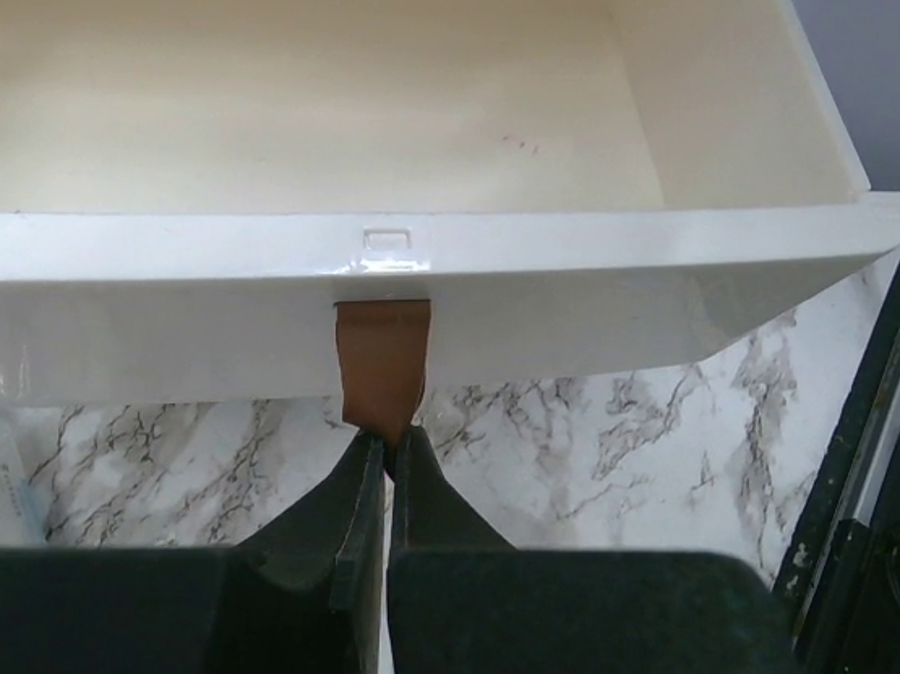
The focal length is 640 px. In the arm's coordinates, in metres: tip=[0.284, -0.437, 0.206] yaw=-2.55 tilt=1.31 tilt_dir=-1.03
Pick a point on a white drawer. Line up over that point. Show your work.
White drawer: pixel (388, 273)
Where the gripper would land: (394, 439)
Gap right in the image ≈ -0.007 m
Gap up in the image ≈ 0.019 m
Image right, in the arm's axes = (cos(yaw), sin(yaw)) = (cos(-2.55), sin(-2.55)) = (-0.830, -0.558)
Image up, in the arm's axes = (-sin(yaw), cos(yaw)) = (0.558, -0.830)
Move = gap right × image right + gap up × image up = -0.007 × (-0.830, -0.558) + 0.019 × (0.558, -0.830) = (0.016, -0.012) m
Target = tip + move = (0.284, -0.437) + (0.016, -0.012) = (0.300, -0.449) m
Length of the move = √(0.016² + (-0.012)²) = 0.02000 m
Lined up before the move (within 0.02 m)? 0.02000 ≥ 0.02, so no
